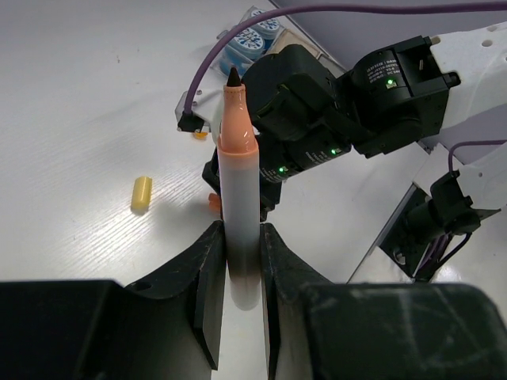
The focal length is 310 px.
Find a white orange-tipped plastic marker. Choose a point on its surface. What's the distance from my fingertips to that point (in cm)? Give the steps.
Where the fingertips would meet: at (243, 228), depth ≈ 14.9 cm
White orange-tipped plastic marker: at (236, 146), depth ≈ 10.2 cm
Forward = object depth − fingertip depth = 10.2 − 14.9 = -4.7 cm
Right of the fingertips ≈ 0.0 cm
Down from the fingertips ≈ -3.2 cm
Distance = √(forward² + right² + down²) = √((-4.7)² + 0.0² + (-3.2)²) = 5.7 cm
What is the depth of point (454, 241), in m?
0.605
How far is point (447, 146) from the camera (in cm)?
74.1
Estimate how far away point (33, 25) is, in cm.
46.6
